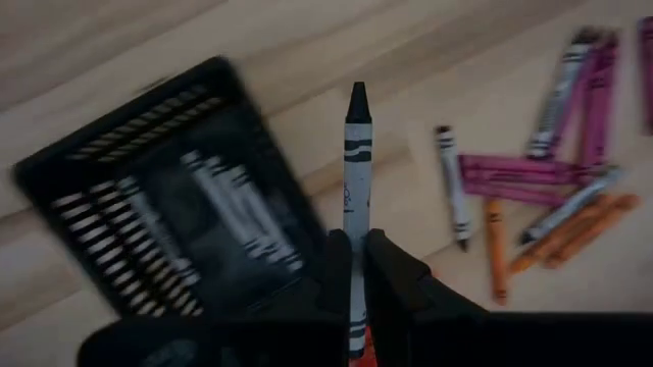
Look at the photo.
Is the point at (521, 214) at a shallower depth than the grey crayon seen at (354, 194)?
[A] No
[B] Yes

A

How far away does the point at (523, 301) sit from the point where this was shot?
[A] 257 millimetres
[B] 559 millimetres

A

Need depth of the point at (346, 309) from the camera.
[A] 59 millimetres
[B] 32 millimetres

A

